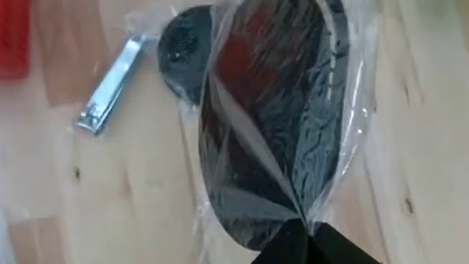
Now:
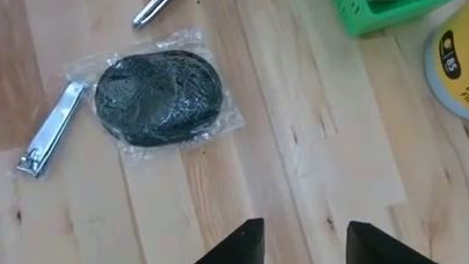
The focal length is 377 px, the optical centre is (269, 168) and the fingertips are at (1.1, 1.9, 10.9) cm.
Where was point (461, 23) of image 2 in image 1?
out of view
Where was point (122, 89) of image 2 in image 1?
[185, 43]
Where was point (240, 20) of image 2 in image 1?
out of view
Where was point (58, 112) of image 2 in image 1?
[119, 67]
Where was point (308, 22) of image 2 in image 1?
out of view
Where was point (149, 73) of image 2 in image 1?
[215, 26]
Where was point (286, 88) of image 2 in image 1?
[365, 44]
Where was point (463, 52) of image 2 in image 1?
out of view
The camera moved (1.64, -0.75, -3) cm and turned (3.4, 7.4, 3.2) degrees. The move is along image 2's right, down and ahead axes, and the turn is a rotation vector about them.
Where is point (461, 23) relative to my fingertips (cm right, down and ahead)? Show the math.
Same point in image 1: out of view, so can't triangulate
Depth by eye ≈ 29.6 cm
Right of the camera ≈ 15.2 cm
Down from the camera ≈ -11.5 cm
Offset = (right, down, depth) - fingertips = (15.2, -11.5, 29.6) - (1.1, 1.9, 10.9) = (14.1, -13.4, 18.7) cm
Between the fingers? no
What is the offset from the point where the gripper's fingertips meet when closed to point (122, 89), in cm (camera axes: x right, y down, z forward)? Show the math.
Same point in image 1: (185, 43)
Lens distortion: small
With the camera's turn undone = (185, 43) rotated by (-3.4, -7.4, -3.2) degrees = (128, 69)
Parallax in y = 69 - 89 = -20 px
Pixels from centre = 69 - 168 = -99 px
Depth = (focal length · move down - pixels from centre · move ahead) / parallax = (377 · (-0.75) - (-99) · (-3)) / (-20) = (-282.75 - 297) / (-20) = -579.75 / (-20) = 29.0 cm
Right of the camera = (x - centre x) · depth / focal length = (122 - 269) · 29.0 / 377 = -11.3 cm
Down from the camera = (y - centre y) · depth / focal length = (89 - 168) · 29.0 / 377 = -6.1 cm
Offset = (right, down, depth) - fingertips = (-11.3, -6.1, 29.0) - (1.1, 1.9, 10.9) = (-12.4, -8.0, 18.1) cm
Between the fingers? no
